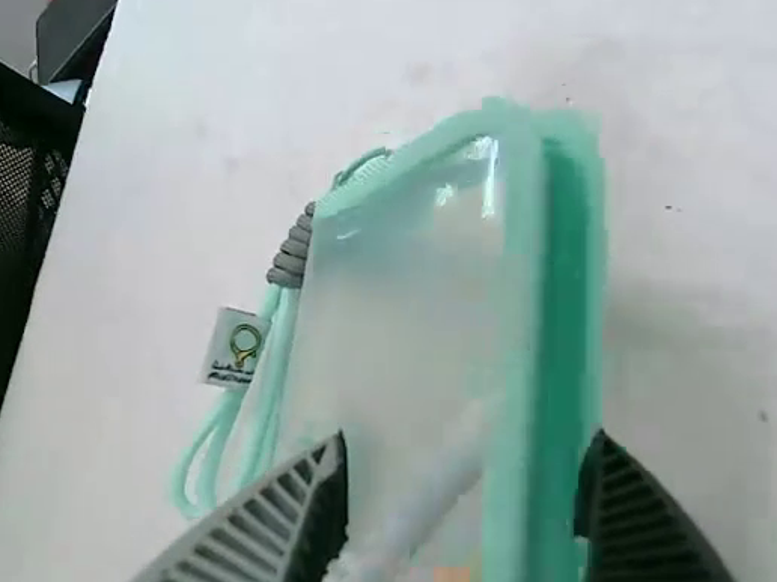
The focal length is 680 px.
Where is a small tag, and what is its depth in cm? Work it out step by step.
Location: (240, 334)
Opposite edges: (224, 386), (245, 313)
Size in pixels = √((245 - 224)² + (386 - 313)²) = 76 px
Physical size ≈ 2.9 cm
Distance from the camera = focal length · physical size / size in pixels = 680 · 2.9 / 76 = 25.9 cm
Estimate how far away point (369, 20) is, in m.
0.26
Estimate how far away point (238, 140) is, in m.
0.30
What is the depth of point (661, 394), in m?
0.17
